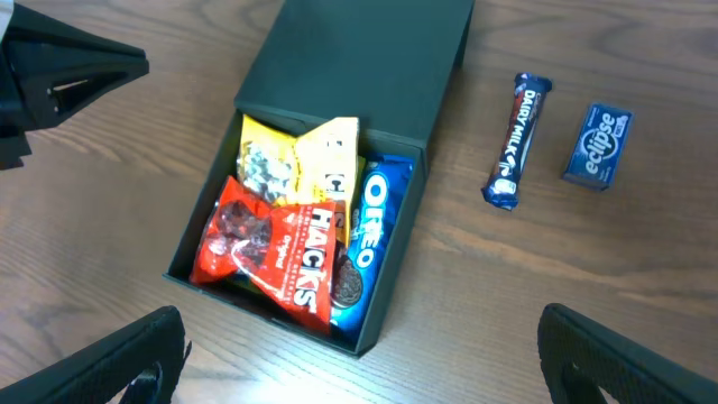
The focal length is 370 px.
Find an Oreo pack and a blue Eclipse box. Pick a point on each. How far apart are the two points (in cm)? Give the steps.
Oreo pack: pixel (387, 172), depth ≈ 33.7 cm
Blue Eclipse box: pixel (591, 167), depth ≈ 33.3 cm
Gap in the image plane ≈ 18.9 cm
Depth gap = 33.7 − 33.3 = 0.4 cm
Distance = √(gap in the image plane² + depth gap²) = √(18.9² + 0.4²) = 18.9 cm
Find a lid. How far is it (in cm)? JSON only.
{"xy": [357, 57], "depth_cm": 35.3}
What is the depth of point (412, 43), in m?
0.34
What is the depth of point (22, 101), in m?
0.20
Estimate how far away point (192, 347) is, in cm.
39.6
